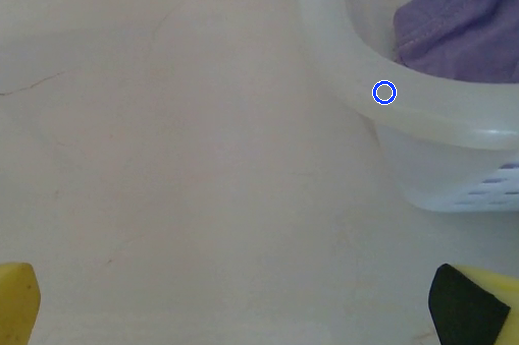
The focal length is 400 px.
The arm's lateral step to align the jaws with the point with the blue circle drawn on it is 28 mm right.
